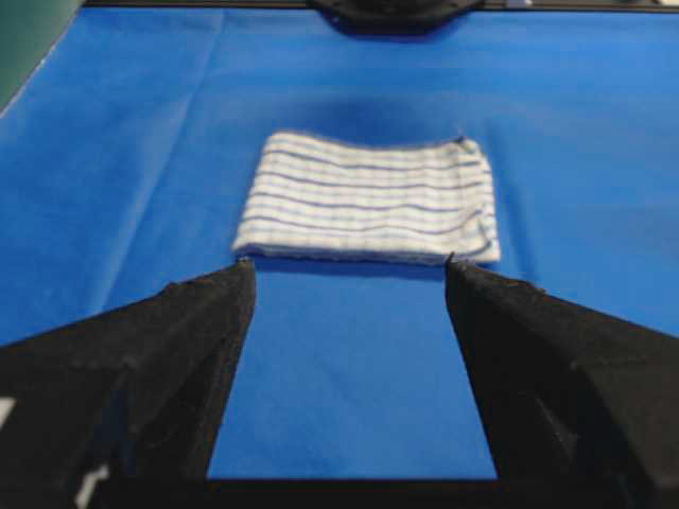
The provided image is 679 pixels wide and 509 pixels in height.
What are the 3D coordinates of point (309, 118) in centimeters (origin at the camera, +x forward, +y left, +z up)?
(62.1, 1.7, 12.1)

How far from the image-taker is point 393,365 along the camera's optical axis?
40.7cm

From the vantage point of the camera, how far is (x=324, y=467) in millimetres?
359

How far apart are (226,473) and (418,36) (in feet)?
1.775

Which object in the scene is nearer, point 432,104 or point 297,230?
point 297,230

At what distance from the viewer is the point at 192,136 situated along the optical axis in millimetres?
603

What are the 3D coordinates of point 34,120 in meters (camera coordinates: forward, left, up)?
(0.629, 0.274, 0.122)

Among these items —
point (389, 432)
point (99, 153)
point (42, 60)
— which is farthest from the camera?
point (42, 60)

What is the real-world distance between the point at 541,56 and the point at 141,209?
44.0cm

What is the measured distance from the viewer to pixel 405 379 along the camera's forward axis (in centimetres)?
40.0

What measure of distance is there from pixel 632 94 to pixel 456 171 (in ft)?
0.762

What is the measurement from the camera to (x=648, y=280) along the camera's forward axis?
1.497 ft

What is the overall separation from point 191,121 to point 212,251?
18.5 centimetres

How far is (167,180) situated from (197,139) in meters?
0.063

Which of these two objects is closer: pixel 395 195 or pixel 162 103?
pixel 395 195

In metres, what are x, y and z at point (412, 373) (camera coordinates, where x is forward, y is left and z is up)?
(0.402, -0.050, -0.074)

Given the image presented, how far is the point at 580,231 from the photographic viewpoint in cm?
49.5

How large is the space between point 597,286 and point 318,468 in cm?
22.8

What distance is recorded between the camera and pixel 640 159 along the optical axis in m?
0.564

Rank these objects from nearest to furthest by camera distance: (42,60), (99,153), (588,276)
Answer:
(588,276) < (99,153) < (42,60)

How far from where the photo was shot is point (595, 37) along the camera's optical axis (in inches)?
28.64

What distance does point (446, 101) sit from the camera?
639 mm
